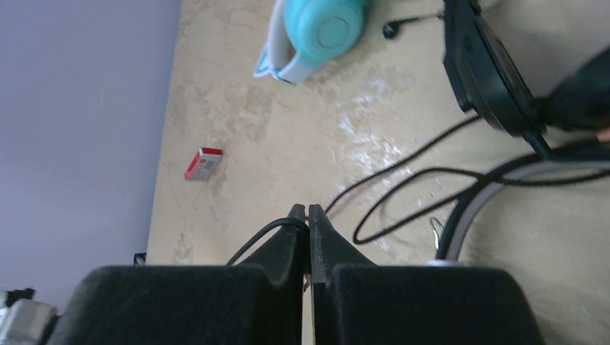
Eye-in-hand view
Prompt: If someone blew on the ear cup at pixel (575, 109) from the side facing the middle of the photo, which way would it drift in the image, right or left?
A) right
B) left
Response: A

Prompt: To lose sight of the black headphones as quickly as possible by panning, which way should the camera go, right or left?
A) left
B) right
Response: A

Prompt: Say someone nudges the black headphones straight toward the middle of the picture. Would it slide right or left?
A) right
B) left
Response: B

